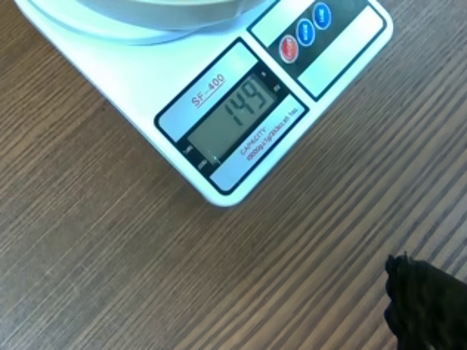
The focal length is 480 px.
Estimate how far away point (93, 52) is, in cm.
25.2
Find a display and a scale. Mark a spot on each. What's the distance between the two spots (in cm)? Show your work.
Display: at (249, 104), depth ≈ 25.7 cm
Scale: at (225, 87), depth ≈ 25.6 cm
Difference across the image ≈ 1.5 cm
Depth difference = 25.7 - 25.6 = 0.1 cm
Straight-line distance = sqrt(difference across the image^2 + depth difference^2) = sqrt(1.5^2 + 0.1^2) = 1.5 cm
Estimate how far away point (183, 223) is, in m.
0.259
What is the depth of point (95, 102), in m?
0.271
